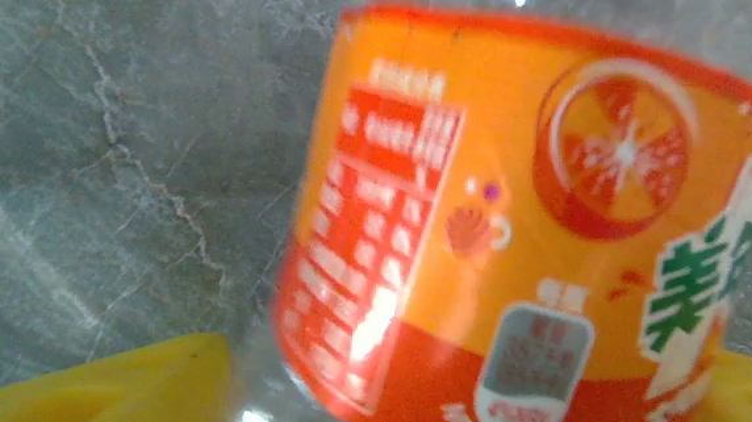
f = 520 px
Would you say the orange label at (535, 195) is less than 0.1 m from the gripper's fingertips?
yes
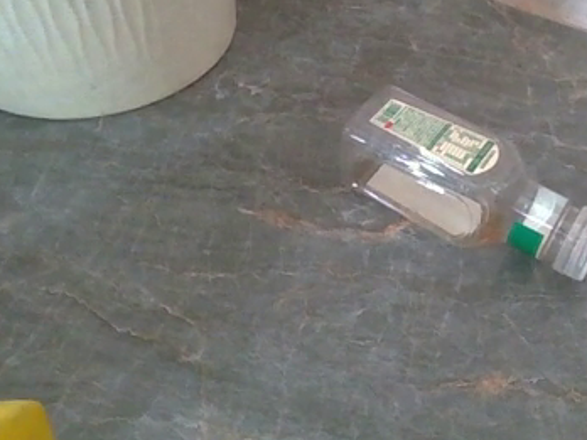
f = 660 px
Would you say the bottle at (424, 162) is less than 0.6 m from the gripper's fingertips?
yes
